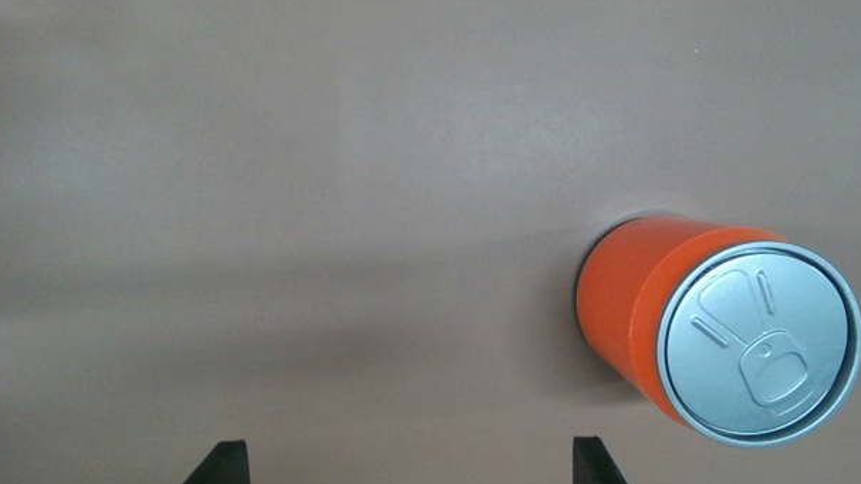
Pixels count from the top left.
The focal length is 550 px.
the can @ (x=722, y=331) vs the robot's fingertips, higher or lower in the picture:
higher
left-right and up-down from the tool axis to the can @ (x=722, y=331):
right: 8.9 inches, then down: 1.4 inches
